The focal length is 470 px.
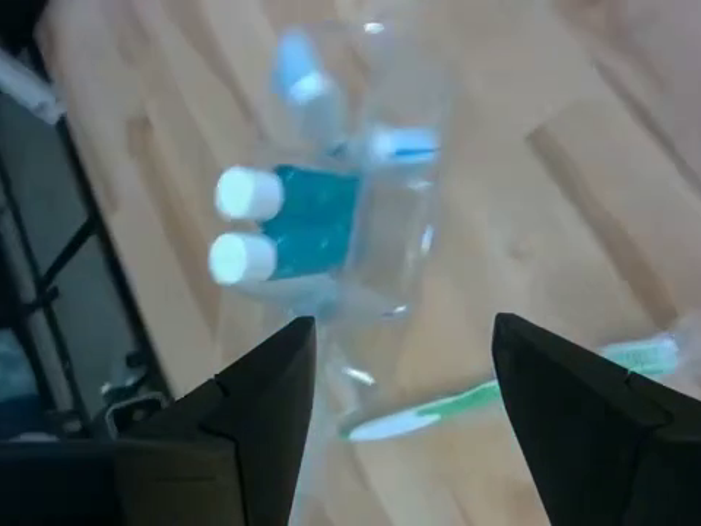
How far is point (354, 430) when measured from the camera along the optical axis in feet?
0.95

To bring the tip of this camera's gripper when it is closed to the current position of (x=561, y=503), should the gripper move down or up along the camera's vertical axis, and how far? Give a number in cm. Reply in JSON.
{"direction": "down", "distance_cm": 2.5}

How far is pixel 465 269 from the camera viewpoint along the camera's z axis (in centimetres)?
25.0

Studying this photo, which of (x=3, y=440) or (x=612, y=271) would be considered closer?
(x=612, y=271)

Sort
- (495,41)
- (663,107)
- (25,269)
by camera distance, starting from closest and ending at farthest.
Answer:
(663,107) < (495,41) < (25,269)

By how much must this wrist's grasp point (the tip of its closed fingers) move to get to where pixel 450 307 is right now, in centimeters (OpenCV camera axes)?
(3.9, 0.6, 14.6)

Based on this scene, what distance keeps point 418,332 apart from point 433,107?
12.4 centimetres

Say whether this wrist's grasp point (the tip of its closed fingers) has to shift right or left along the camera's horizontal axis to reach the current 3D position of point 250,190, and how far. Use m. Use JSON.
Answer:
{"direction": "left", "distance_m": 0.057}

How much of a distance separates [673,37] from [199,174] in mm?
303

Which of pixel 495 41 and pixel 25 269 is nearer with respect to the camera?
pixel 495 41

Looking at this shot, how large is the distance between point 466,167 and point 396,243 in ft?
0.19

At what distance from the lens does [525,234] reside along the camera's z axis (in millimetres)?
234

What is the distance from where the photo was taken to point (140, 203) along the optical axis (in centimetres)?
40.0

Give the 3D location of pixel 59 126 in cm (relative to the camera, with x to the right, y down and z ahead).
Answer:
(-28.2, -13.3, 46.8)

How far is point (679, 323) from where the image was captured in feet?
0.65

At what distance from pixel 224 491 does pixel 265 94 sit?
0.30m

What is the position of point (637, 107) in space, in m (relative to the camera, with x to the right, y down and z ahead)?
(0.128, -0.069, 0.206)

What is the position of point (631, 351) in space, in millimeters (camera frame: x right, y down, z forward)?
(122, 38, 201)

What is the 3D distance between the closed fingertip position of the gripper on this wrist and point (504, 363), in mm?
23

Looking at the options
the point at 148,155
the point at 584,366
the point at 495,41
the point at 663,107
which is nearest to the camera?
the point at 584,366

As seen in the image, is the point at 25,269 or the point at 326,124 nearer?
the point at 326,124

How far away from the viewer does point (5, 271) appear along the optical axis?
221.4 centimetres

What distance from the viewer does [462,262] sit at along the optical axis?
9.89 inches

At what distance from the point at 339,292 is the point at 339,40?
0.15 meters

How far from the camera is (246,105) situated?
33.5 centimetres

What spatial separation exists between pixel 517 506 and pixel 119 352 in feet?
6.04

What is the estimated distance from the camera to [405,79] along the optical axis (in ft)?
0.88
